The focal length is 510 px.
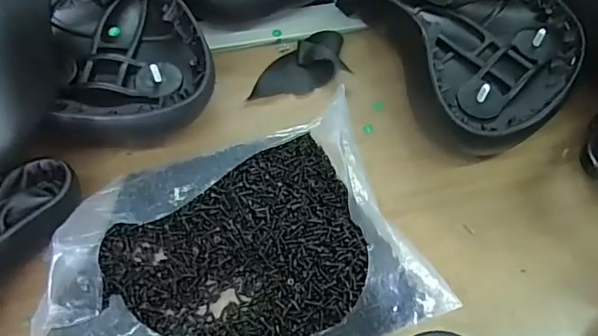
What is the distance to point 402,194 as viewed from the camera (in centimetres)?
45.1

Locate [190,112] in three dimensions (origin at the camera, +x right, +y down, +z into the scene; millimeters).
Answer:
(-92, -47, 436)

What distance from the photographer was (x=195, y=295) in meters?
0.396

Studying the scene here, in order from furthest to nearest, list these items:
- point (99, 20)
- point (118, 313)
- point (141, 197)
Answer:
point (99, 20), point (141, 197), point (118, 313)

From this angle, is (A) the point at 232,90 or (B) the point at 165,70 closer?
(B) the point at 165,70

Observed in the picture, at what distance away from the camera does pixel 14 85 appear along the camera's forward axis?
383 mm

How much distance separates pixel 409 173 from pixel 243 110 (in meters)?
0.166

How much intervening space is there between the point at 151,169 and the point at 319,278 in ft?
0.585

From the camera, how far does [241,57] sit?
20.22 inches

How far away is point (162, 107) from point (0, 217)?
143 millimetres

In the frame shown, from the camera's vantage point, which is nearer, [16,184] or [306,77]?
[16,184]

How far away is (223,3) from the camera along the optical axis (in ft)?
1.613

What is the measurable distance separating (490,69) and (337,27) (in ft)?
0.545

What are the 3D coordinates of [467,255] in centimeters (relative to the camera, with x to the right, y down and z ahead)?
(14.1, 7.3, 41.5)

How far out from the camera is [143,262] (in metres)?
0.407

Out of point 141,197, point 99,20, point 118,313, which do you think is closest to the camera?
point 118,313

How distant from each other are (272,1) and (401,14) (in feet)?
0.433

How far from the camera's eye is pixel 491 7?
470 millimetres

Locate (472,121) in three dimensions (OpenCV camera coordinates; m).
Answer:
(0.145, -0.039, 0.418)

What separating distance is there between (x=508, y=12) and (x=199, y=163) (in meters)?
0.316

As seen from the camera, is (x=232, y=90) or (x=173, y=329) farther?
(x=232, y=90)

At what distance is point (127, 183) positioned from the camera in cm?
43.4

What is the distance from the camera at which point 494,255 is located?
0.414m
